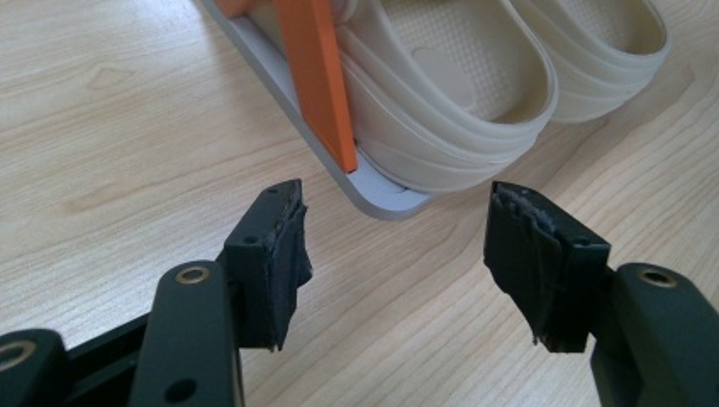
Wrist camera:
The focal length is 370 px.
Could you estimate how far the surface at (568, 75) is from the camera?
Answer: Approximately 188 mm
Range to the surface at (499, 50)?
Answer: Approximately 175 mm
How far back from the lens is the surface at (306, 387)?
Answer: Approximately 144 mm
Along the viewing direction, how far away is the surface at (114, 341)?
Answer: Approximately 64 mm
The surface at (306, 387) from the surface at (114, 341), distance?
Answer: Approximately 97 mm
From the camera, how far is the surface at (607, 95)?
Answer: Approximately 193 mm
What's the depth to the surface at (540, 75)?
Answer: Approximately 163 mm
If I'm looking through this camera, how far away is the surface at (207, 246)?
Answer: Approximately 157 mm
